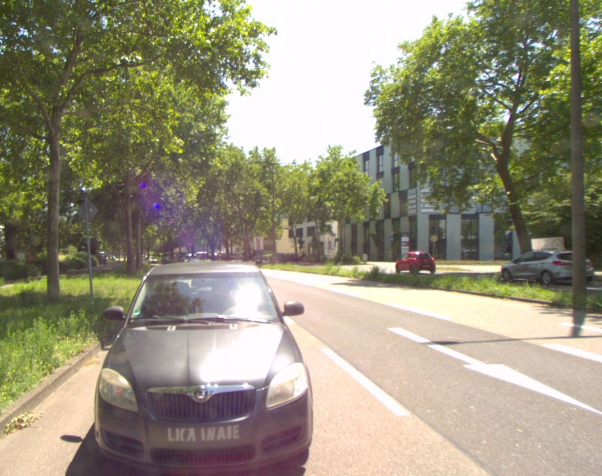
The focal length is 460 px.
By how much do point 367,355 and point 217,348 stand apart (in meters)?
4.56

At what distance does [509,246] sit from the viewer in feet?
240

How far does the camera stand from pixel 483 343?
29.1 feet

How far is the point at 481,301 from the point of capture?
1561cm

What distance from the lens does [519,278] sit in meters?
23.1

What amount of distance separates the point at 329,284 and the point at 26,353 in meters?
18.7

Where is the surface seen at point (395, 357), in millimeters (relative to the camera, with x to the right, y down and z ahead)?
(1388, 1897, 7611)

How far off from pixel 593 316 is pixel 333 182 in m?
49.4

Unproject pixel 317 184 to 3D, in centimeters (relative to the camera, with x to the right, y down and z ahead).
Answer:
(137, -693, 6157)

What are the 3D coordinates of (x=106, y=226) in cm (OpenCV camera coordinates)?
(-2228, -129, 4862)

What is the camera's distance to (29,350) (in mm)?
5715

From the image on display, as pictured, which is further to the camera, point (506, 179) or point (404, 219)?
point (404, 219)

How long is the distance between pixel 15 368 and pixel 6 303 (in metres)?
9.56

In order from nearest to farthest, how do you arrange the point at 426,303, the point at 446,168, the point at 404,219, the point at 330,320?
the point at 330,320
the point at 426,303
the point at 446,168
the point at 404,219

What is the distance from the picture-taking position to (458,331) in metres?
9.87

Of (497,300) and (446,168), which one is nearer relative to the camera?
(497,300)

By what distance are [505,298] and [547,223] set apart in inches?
1184

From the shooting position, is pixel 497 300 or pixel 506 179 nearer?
pixel 497 300

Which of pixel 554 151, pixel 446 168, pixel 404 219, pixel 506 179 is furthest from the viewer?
pixel 404 219

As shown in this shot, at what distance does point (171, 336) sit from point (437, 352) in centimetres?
554

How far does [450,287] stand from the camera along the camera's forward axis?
1844 cm

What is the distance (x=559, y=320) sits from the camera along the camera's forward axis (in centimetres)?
1151

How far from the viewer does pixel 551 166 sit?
30614mm
